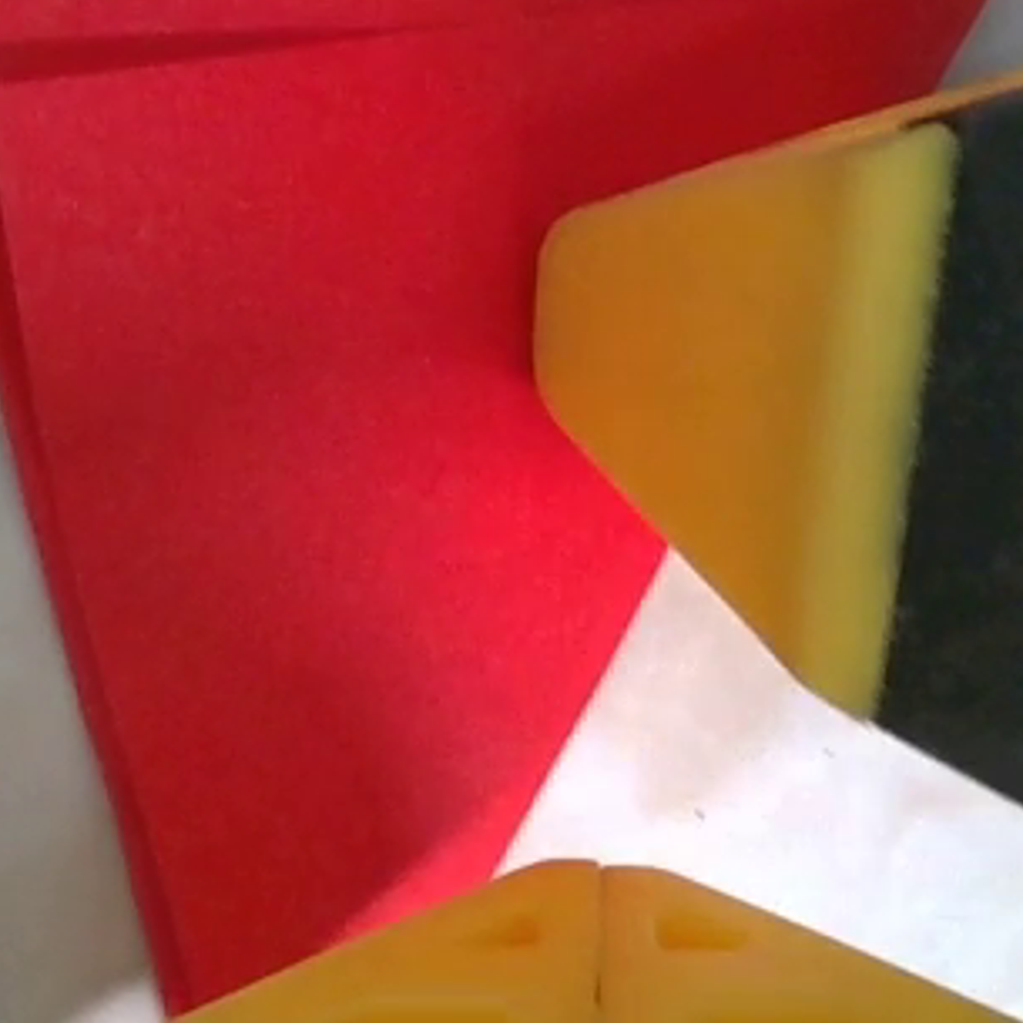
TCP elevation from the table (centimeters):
2
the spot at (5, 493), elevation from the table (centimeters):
0
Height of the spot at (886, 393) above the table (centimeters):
4
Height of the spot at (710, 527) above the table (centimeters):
3
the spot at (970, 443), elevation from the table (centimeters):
5
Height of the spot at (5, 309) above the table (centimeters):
0
